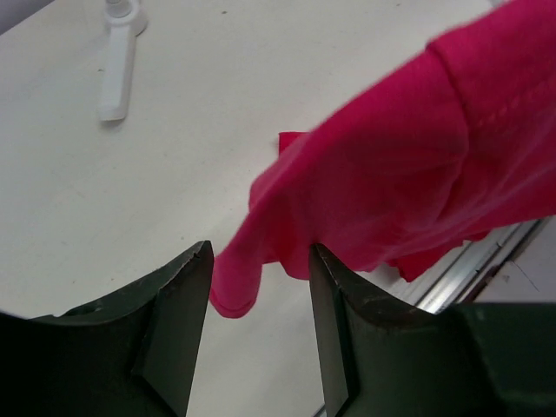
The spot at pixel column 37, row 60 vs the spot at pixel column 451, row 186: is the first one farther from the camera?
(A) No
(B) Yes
(B)
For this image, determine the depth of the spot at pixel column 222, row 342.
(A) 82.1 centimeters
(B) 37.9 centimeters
(B)
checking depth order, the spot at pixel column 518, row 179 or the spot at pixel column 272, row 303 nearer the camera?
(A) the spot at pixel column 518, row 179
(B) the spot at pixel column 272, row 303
(A)
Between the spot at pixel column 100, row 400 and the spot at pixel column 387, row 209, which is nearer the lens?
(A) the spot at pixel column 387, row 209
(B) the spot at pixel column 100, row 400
(B)
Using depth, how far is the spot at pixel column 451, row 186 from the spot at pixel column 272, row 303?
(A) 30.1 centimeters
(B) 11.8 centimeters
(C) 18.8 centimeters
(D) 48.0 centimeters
(A)
